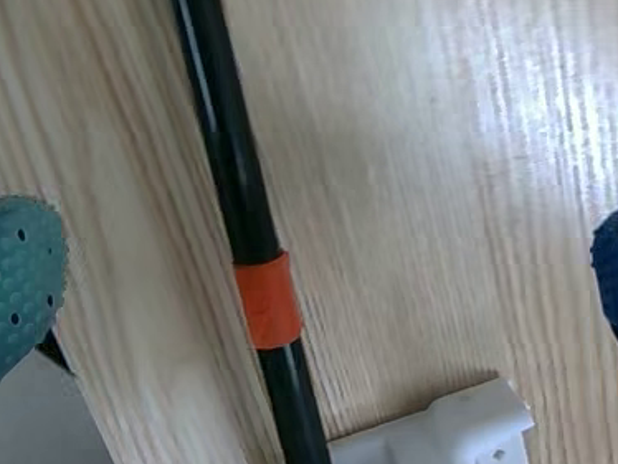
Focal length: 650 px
Input: Give me the depth of the surface at (494, 80). [cm] Number only.
Output: 17.3
Input: Which is the far one, the surface at (161, 445) or the surface at (488, 14)?
Output: surface at (161, 445)
Input: What distance is there between the surface at (494, 80) and the surface at (104, 326) in cm? Number only.
Output: 12.5
Input: From where this photo was taken, how far away is the surface at (446, 303) in cm? Number only.
Output: 19.2
Input: How far off is the surface at (326, 397) from whoever took this picture in cm? Number only.
Output: 19.7
